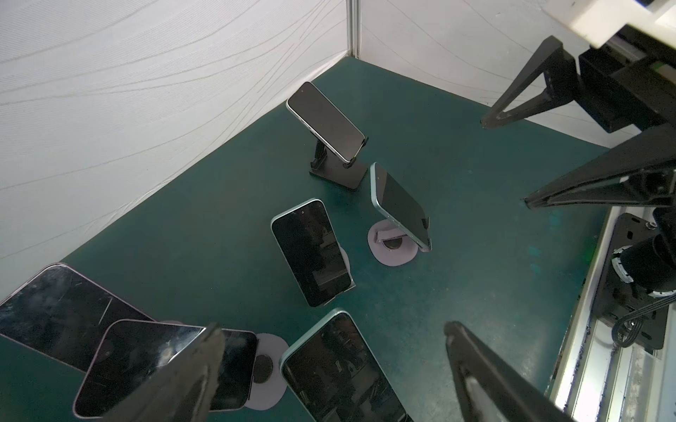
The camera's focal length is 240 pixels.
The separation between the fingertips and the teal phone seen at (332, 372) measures 143 mm.
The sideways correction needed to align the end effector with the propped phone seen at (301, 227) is 37 mm left.
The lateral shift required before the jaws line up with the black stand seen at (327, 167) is 6 mm left.
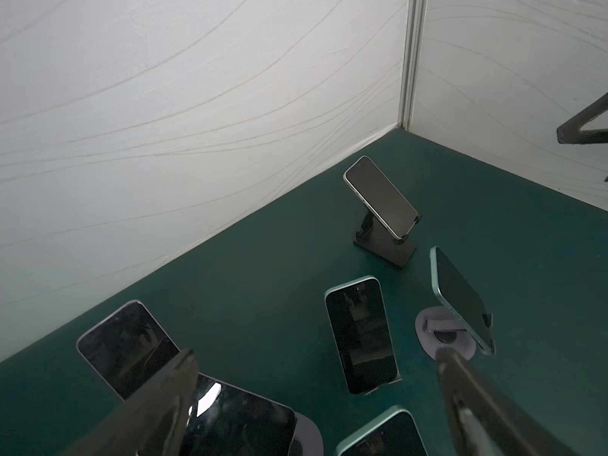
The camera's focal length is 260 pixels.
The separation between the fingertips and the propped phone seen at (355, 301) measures 229 mm.
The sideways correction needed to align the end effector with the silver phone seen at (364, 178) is 93 mm right.
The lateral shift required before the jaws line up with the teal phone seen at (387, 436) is 59 mm right.
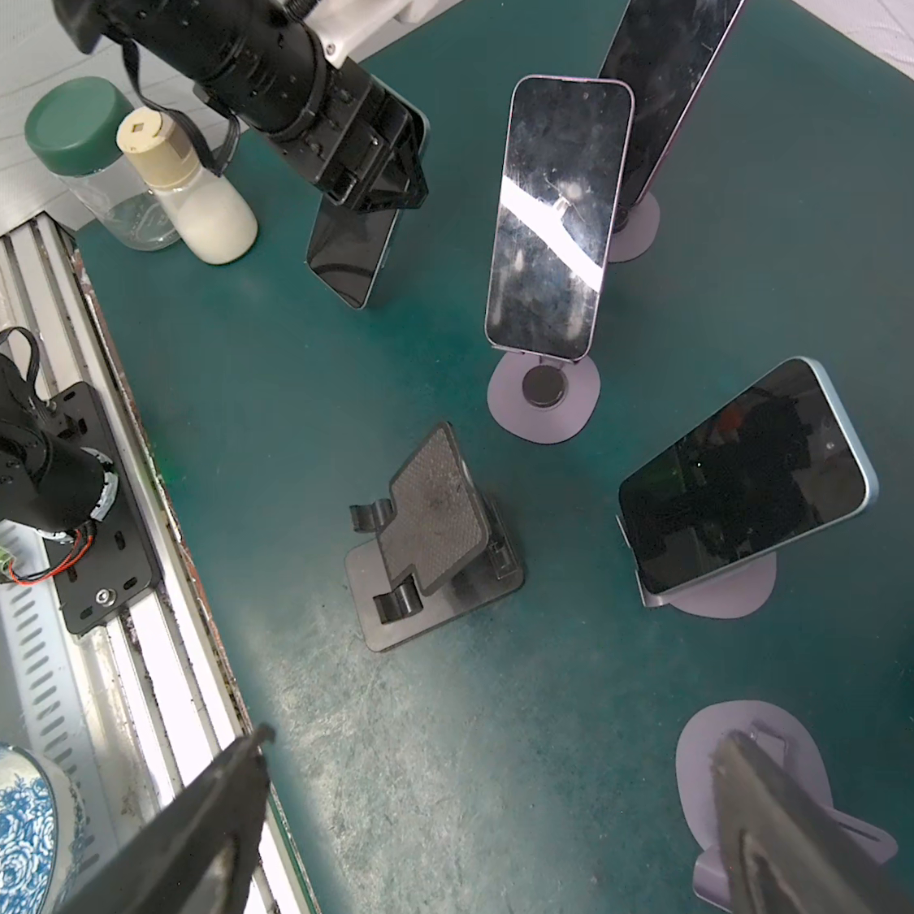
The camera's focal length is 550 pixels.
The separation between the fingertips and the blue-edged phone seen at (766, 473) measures 215 mm.
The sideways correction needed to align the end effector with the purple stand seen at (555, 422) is 54 mm right.
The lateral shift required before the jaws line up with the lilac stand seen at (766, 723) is 166 mm right.
